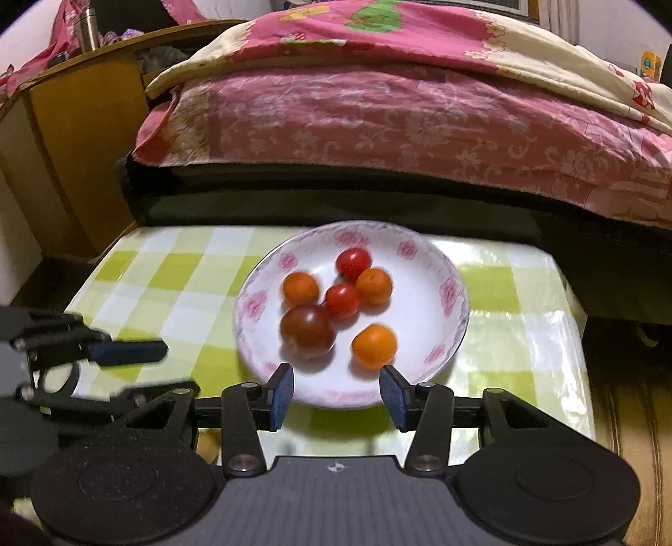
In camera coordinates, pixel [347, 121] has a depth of 267 mm.
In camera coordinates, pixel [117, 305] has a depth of 295 mm.
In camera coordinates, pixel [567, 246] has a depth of 277 mm.
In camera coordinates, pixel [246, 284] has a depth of 258 mm.
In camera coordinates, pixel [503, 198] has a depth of 276 mm.
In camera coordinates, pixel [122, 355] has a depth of 160 mm.
